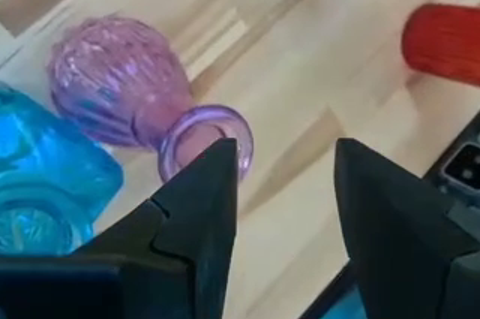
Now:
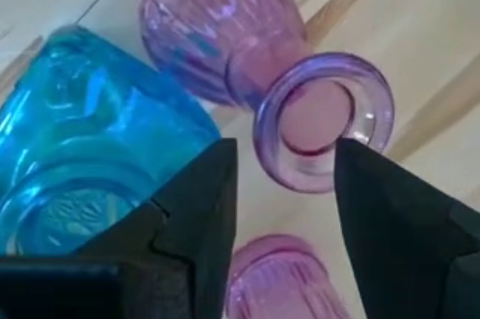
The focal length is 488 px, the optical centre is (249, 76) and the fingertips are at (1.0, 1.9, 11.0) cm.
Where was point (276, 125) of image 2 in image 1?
[174, 161]
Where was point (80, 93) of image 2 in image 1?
[10, 136]
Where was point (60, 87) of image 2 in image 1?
out of view
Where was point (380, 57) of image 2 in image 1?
[248, 110]
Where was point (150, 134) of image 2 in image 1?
[68, 169]
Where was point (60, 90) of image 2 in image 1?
out of view
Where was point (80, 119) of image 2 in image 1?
[8, 157]
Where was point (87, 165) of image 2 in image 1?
[23, 189]
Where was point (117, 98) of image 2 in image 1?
[46, 140]
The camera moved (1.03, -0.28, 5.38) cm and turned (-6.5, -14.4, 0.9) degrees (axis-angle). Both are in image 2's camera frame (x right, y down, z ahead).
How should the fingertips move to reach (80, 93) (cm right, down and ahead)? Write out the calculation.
Same point in image 1: (10, 136)
Lens distortion: small
Without the rotation = (10, 136) rotated by (6.5, 14.4, -0.9) degrees = (150, 80)
Disparity in x = 150 - 80 = 70 px
Pixels from centre = 150 - 249 = -99 px
Depth = (focal length * move right - pixels from centre * move ahead) / disparity = (488 * 1.03 - (-99) * 5.38) / 70 = (502.64 - (-532.62)) / 70 = 1035.26 / 70 = 14.8 cm
Right of the camera = (x - centre x) * depth / focal length = (80 - 249) * 14.8 / 488 = -5.1 cm
Down from the camera = (y - centre y) * depth / focal length = (93 - 76) * 14.8 / 488 = 0.5 cm
From the fingertips = (right, down, depth) - fingertips = (-5.1, 0.5, 14.8) - (1.0, 1.9, 11.0) = (-6.1, -1.4, 3.8) cm
If I closed now, would that point be between the fingertips? no
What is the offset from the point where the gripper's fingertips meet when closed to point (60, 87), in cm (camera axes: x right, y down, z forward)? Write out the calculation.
Same point in image 1: out of view, so can't triangulate
Depth ~ 14.5 cm
Right of the camera = (x - centre x) * depth / focal length = (60 - 249) * 14.5 / 488 = -5.6 cm
Down from the camera = (y - centre y) * depth / focal length = (87 - 76) * 14.5 / 488 = 0.3 cm
From the fingertips = (right, down, depth) - fingertips = (-5.6, 0.3, 14.5) - (1.0, 1.9, 11.0) = (-6.6, -1.6, 3.5) cm
If I closed now, would that point be between the fingertips? no
